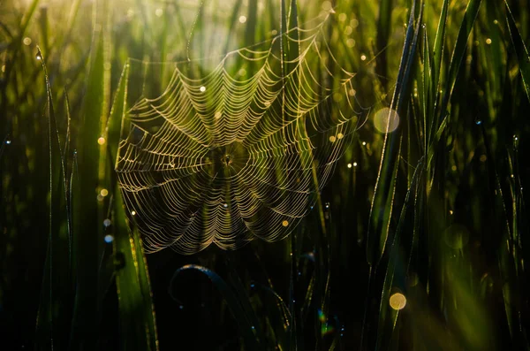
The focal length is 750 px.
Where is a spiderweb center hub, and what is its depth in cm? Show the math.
Pixel: (227, 159)
Edge pixels: (209, 167), (247, 151)
Size in the image = √((247 − 209)² + (167 − 151)²) = 41 px
True size ≈ 3.1 cm
Depth = focal length × true size ÷ size in the image = 750 × 3.1 ÷ 41 = 56.7 cm
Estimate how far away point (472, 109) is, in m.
0.383
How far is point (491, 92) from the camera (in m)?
0.372
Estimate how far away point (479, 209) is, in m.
0.370
